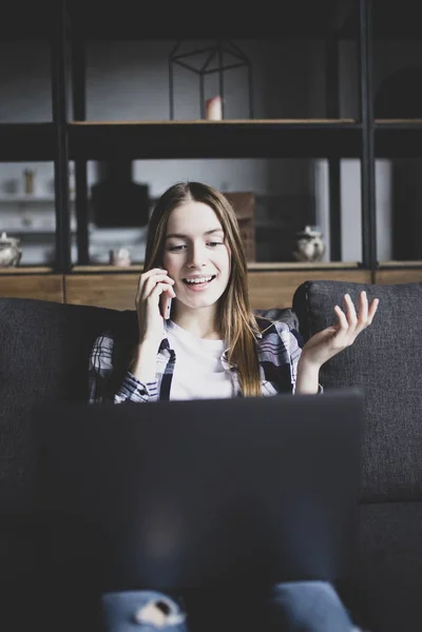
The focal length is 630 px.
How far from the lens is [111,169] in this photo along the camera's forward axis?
3057 millimetres

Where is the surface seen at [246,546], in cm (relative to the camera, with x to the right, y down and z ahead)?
(4, 28, 76)

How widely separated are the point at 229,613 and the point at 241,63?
279 centimetres

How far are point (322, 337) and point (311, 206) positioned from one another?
2.06 metres

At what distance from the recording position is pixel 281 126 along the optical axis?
249 cm

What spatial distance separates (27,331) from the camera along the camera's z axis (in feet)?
4.50

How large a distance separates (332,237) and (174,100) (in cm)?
103

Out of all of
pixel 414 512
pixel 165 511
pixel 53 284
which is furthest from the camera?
pixel 53 284

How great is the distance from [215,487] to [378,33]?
114 inches

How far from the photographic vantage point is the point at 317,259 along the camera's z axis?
2658 millimetres

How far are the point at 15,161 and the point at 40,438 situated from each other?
264 cm

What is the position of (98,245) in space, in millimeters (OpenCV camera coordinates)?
(-555, -346, 3107)

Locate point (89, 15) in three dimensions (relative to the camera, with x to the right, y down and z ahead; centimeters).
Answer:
(-56, -139, 290)

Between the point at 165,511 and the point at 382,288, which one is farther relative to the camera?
the point at 382,288

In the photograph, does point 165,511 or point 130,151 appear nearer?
point 165,511

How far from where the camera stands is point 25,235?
325 cm

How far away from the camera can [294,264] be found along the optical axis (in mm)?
2484

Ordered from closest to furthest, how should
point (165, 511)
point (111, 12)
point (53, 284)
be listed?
point (165, 511), point (53, 284), point (111, 12)

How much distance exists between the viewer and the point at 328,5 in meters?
2.96

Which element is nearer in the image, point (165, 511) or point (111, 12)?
point (165, 511)

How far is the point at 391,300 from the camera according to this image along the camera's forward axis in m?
1.41

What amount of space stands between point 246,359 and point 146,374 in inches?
8.4

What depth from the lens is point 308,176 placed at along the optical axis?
3125 millimetres
